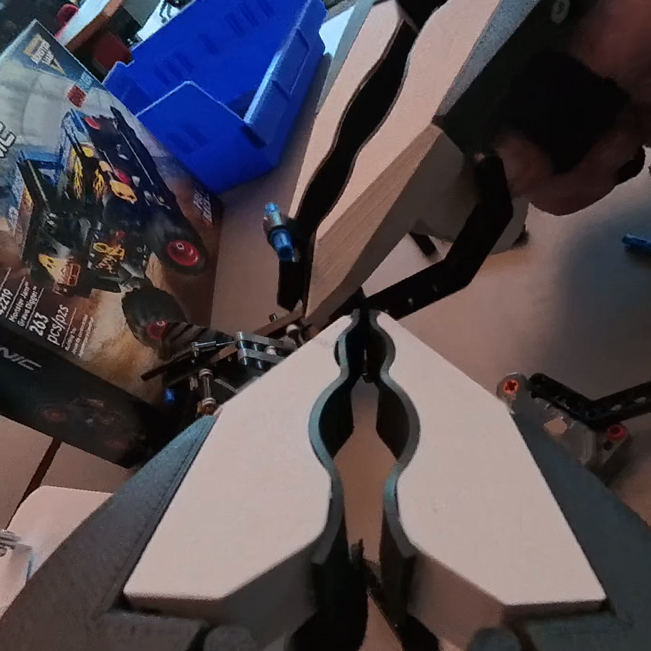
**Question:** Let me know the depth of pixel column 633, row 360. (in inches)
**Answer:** 7.6 in

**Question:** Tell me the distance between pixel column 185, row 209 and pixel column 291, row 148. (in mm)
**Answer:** 120 mm

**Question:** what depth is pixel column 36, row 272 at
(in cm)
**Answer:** 30.0 cm

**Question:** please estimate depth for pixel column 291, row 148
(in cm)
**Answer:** 50.0 cm

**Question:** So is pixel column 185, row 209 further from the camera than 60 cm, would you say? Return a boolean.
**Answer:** false

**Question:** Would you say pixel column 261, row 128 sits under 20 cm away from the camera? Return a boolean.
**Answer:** false

